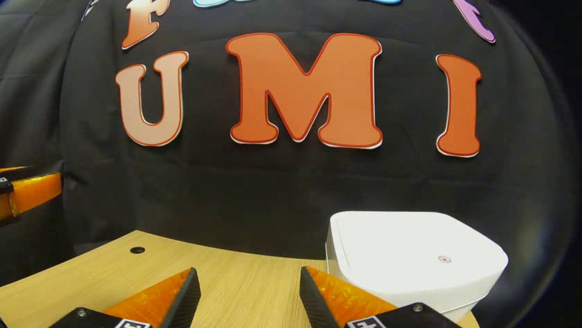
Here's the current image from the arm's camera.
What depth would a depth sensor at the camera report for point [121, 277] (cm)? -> 35.2 cm.
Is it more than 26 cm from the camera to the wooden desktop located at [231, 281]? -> Yes.
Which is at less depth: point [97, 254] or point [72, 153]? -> Point [97, 254].
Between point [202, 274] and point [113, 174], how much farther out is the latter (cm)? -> 10.6 cm.
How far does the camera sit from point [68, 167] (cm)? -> 47.2 cm.
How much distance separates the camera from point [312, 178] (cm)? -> 51.1 cm.
